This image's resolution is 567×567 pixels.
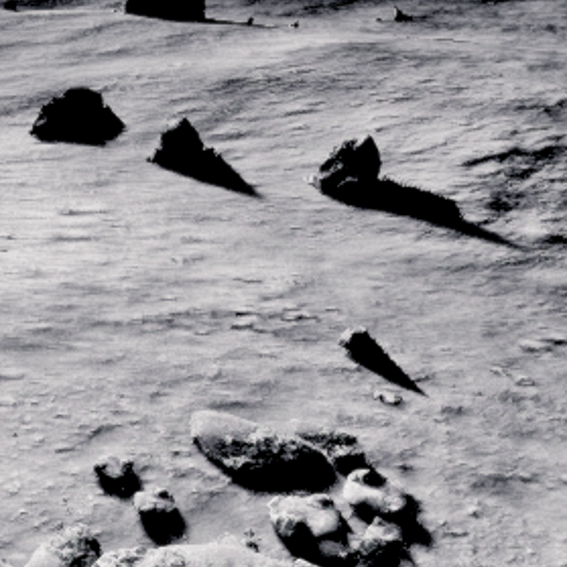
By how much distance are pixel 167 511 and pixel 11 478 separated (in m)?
2.12

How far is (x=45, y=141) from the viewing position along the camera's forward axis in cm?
3511

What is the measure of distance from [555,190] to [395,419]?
18.4m

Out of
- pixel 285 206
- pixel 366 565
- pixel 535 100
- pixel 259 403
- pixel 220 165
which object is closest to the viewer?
pixel 366 565

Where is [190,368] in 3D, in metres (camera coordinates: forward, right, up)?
(12.54, -1.75, -1.47)

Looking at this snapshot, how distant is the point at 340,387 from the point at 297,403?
1162mm

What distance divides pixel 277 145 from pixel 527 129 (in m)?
13.3

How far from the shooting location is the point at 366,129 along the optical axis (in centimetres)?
3485

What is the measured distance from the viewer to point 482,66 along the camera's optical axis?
50269mm

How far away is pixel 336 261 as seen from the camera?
19.3 m

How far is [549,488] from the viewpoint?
1083cm

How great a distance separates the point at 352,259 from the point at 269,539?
1167 cm

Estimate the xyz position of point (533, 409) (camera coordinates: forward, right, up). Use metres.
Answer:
(13.15, 4.63, -2.19)

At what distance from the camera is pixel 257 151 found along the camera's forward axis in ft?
104

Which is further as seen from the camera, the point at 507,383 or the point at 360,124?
the point at 360,124

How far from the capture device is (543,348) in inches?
614

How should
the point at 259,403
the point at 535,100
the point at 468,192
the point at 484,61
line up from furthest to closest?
the point at 484,61
the point at 535,100
the point at 468,192
the point at 259,403

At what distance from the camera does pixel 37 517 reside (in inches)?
331

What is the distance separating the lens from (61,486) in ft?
29.5

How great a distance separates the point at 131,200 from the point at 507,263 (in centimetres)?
1325

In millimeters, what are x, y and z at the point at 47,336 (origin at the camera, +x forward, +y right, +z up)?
(12916, -4607, -943)

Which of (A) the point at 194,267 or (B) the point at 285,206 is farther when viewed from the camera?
(B) the point at 285,206

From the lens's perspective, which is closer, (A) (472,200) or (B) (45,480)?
(B) (45,480)
